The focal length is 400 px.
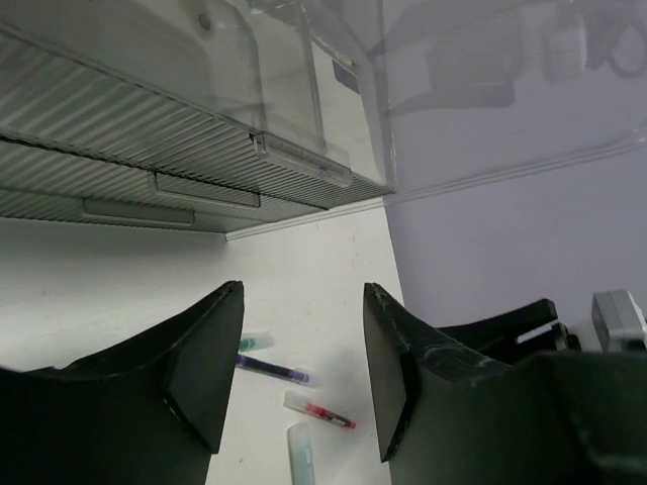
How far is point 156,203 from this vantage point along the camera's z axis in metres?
0.213

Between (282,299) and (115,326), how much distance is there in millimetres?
184

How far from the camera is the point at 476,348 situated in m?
0.388

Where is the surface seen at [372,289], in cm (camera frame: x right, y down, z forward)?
(1.9, 1.5, 13.4)

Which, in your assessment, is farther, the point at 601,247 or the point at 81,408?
the point at 601,247

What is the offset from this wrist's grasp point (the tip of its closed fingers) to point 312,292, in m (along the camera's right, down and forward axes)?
(0.002, 0.037, 0.311)

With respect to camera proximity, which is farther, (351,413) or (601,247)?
(601,247)

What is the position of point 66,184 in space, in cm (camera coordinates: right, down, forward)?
(-10.4, -2.6, 16.3)

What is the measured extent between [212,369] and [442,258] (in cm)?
68.2

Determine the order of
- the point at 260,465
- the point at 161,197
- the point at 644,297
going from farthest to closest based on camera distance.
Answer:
the point at 644,297 > the point at 260,465 > the point at 161,197

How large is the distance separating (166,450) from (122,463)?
12 millimetres

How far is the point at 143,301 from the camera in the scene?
26.6cm

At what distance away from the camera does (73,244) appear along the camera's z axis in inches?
9.15

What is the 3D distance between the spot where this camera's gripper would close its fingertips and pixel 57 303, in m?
0.156

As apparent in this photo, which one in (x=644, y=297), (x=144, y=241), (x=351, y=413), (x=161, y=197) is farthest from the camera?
(x=644, y=297)

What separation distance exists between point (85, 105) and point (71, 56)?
0.021 metres

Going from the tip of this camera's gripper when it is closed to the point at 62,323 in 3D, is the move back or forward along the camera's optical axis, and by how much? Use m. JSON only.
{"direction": "forward", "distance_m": 0.070}

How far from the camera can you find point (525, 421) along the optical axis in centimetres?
3.9

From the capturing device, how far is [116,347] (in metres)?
0.087

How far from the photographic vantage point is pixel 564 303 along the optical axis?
650mm

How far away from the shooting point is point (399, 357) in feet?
0.265

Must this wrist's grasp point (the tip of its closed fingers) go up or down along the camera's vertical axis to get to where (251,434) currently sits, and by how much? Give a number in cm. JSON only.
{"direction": "down", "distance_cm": 14.3}

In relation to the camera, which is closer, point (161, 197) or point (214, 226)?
point (161, 197)

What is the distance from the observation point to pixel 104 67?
0.096 m

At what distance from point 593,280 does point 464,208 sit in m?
0.231

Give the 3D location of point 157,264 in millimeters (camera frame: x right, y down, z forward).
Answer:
(-113, 13, 281)

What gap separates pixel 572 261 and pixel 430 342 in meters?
0.675
